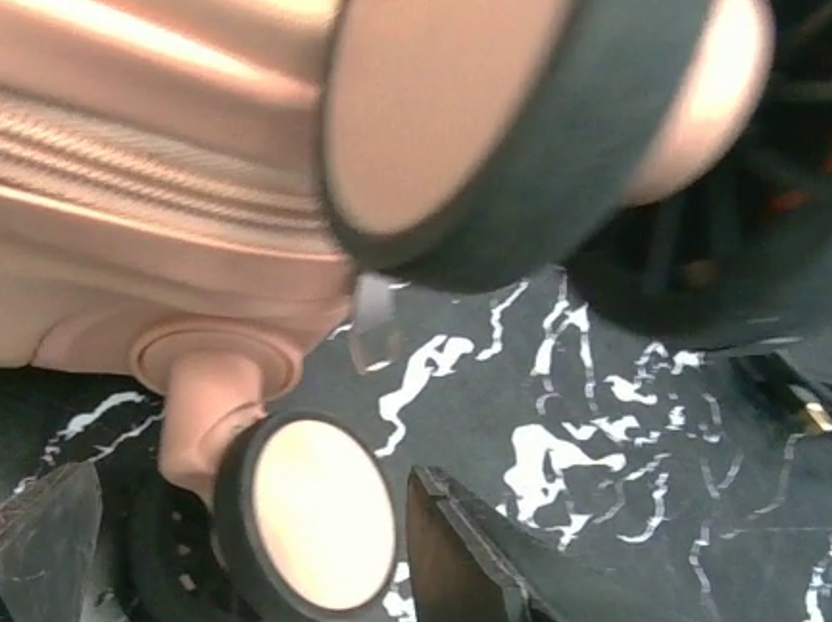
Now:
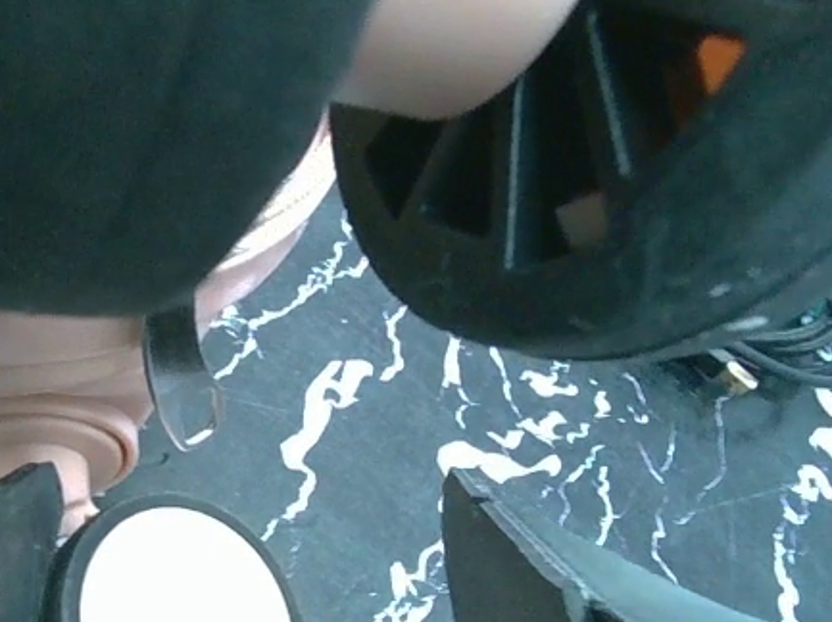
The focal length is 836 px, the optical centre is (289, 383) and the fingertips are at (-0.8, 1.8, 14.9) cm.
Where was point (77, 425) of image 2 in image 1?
[264, 346]
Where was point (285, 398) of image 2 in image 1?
[391, 358]
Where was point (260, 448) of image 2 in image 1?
[363, 397]
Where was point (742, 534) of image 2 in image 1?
[783, 560]
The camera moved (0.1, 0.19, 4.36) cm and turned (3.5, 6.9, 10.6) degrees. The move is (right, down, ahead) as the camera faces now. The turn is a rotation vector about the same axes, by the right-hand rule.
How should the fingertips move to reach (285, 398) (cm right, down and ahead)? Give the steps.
Match in image 1: (391, 358)
Lens distortion: small
Corrected for the turn = (391, 358) rotated by (-3.5, -6.9, -10.6) degrees = (289, 400)
Shift in x = 289 − 285 = 4 px, too small to triangulate
Depth by eye ≈ 25.5 cm
Right of the camera = (x − centre x) × depth ÷ focal length = (285 − 289) × 25.5 ÷ 836 = -0.1 cm
Down from the camera = (y − centre y) × depth ÷ focal length = (398 − 383) × 25.5 ÷ 836 = 0.5 cm
Offset = (right, down, depth) − fingertips = (-0.1, 0.5, 25.5) − (-0.8, 1.8, 14.9) = (0.7, -1.3, 10.6) cm
Between the fingers? no
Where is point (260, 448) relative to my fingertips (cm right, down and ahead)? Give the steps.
Match in image 1: (363, 397)
Lens distortion: small
Corrected for the turn = (363, 397) rotated by (-3.5, -6.9, -10.6) degrees = (269, 443)
Shift in x = 269 − 260 = 9 px, too small to triangulate
Depth by eye ≈ 24.2 cm
Right of the camera = (x − centre x) × depth ÷ focal length = (260 − 289) × 24.2 ÷ 836 = -0.8 cm
Down from the camera = (y − centre y) × depth ÷ focal length = (448 − 383) × 24.2 ÷ 836 = 1.9 cm
Offset = (right, down, depth) − fingertips = (-0.8, 1.9, 24.2) − (-0.8, 1.8, 14.9) = (0.0, 0.1, 9.3) cm
Between the fingers? no
